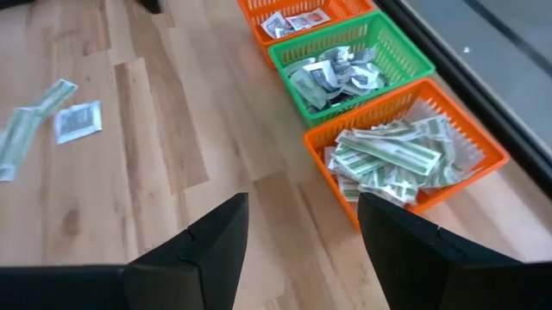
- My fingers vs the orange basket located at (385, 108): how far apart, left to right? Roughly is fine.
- right: 0.10 m
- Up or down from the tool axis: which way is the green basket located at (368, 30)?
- up
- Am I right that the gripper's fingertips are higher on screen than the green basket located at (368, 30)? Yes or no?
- no
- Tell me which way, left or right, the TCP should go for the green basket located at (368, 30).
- right
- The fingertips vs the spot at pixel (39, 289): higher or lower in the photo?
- higher
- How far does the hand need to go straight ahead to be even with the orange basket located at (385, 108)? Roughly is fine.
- 0.20 m
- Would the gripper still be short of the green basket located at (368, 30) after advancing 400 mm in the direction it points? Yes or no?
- no
